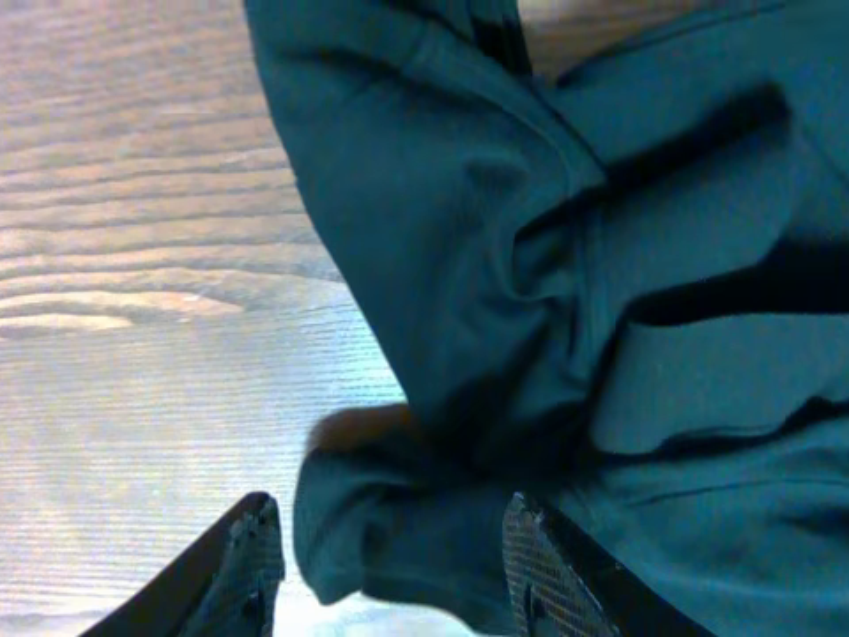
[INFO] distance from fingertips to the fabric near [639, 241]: 0.152 m
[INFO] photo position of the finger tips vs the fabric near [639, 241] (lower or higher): lower
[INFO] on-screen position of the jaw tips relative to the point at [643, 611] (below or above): above
